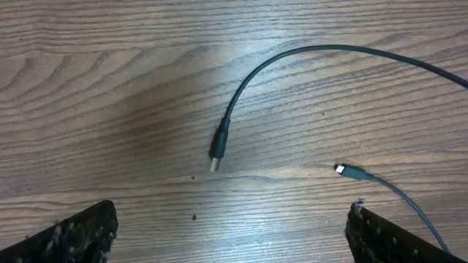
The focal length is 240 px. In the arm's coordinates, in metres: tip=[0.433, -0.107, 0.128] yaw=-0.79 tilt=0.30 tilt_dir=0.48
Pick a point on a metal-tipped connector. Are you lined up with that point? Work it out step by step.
Metal-tipped connector: pixel (216, 161)
Spot straight below the gripper: (221, 145)
Offset right in the image ≈ -0.004 m
Offset up in the image ≈ -0.017 m
Image right, in the arm's axes = (cos(yaw), sin(yaw)) = (cos(-0.79), sin(-0.79)) = (0.704, -0.710)
Image up, in the arm's axes = (-sin(yaw), cos(yaw)) = (0.710, 0.704)
Move = offset right × image right + offset up × image up = -0.004 × (0.704, -0.710) + (-0.017) × (0.710, 0.704) = (-0.015, -0.009) m
New position = tip + move = (0.433, -0.107) + (-0.015, -0.009) = (0.418, -0.116) m
Length of the move = √((-0.015)² + (-0.009)²) = 0.017 m
Lined up (within 0.02 m)? 0.017 < 0.02, so yes
